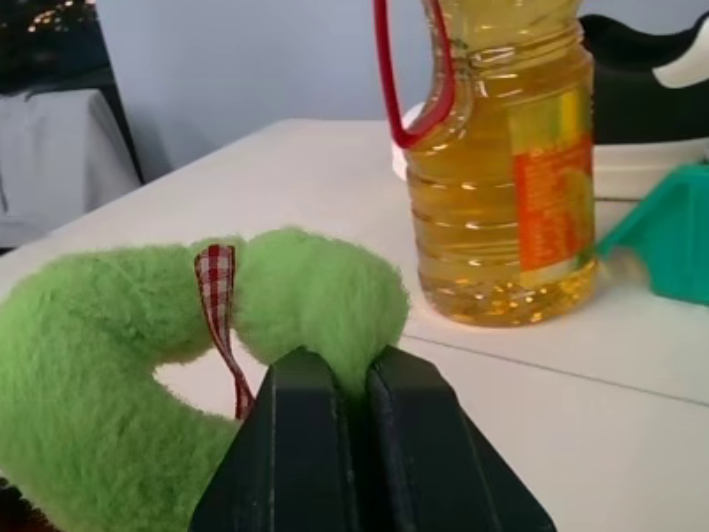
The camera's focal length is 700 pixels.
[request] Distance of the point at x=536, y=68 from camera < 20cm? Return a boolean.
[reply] false
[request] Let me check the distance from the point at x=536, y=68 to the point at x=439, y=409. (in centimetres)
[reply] 29.2
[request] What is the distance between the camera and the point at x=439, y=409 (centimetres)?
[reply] 7.6
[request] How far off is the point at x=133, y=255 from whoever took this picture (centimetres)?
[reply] 10.8
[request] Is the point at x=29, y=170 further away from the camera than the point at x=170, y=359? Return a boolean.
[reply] true
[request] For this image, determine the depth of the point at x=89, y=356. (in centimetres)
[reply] 9.3
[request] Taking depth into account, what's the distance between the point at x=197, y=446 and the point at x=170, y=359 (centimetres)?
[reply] 1.9
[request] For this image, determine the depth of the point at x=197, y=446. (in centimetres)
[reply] 9.2
